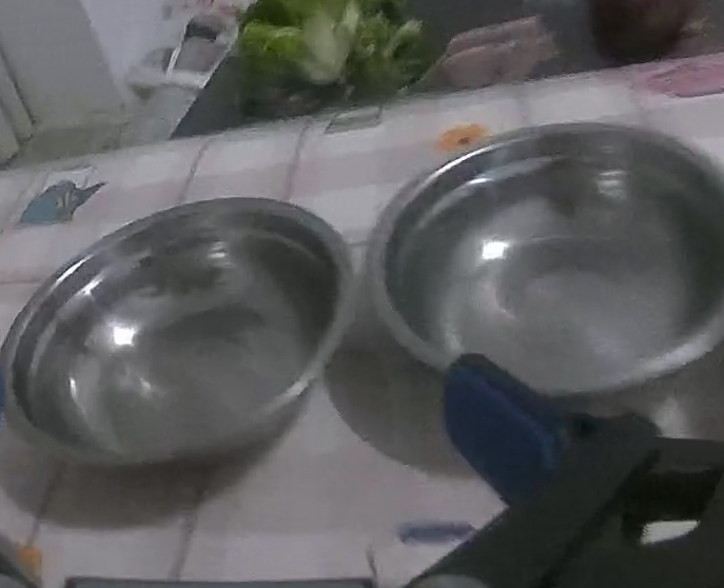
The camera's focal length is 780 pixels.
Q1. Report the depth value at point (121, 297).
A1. 15.0 in

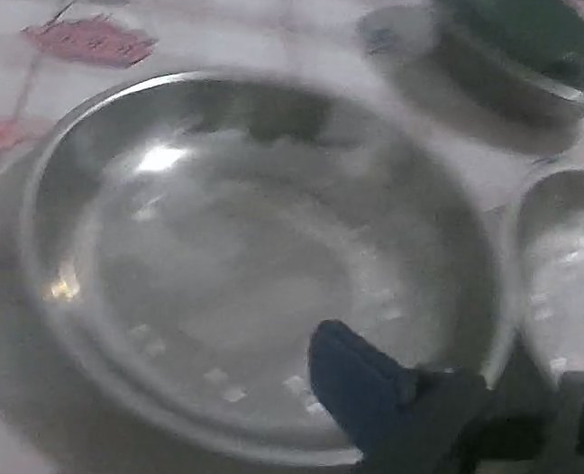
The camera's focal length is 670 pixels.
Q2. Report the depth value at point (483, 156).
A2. 15.4 in

